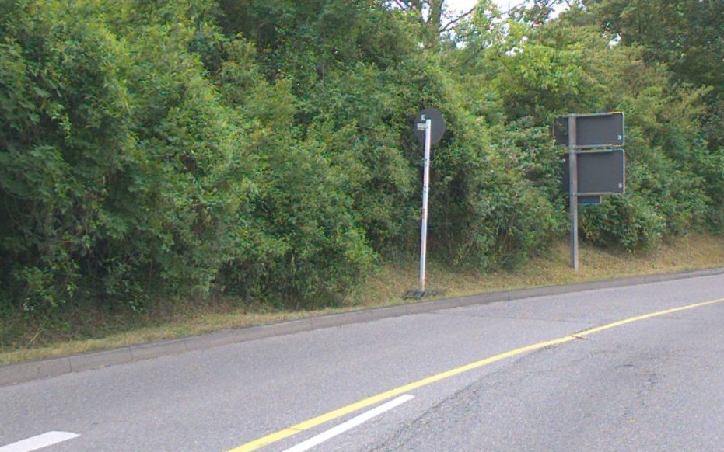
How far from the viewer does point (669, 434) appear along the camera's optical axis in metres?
9.09

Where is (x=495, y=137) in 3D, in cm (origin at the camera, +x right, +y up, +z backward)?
(280, 177, -2611)

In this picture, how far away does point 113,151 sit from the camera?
44.1ft

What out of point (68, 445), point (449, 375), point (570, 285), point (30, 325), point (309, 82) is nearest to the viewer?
point (68, 445)

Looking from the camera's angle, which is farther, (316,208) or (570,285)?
(570,285)

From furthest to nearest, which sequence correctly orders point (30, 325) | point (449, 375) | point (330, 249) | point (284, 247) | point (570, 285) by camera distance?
point (570, 285), point (330, 249), point (284, 247), point (30, 325), point (449, 375)

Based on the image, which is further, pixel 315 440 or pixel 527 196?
pixel 527 196

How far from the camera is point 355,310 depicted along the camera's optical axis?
17.7 meters

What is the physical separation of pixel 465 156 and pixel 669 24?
1964 centimetres

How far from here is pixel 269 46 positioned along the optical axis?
22.5 metres

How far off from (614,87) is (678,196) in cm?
373

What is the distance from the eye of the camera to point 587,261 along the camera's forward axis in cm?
3055

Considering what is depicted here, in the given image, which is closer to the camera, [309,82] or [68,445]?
[68,445]

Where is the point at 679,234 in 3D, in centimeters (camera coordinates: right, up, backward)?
(956, -25, -3727)

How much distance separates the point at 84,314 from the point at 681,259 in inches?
918

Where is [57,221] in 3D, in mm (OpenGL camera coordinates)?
(-3118, 45, -13160)

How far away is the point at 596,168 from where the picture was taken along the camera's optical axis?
29531 millimetres

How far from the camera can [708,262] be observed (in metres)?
32.4

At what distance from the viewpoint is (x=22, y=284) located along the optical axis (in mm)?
14275

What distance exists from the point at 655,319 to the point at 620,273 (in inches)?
382

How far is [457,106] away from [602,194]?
9356mm

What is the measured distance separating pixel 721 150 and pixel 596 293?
57.7ft

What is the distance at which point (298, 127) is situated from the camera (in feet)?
63.6
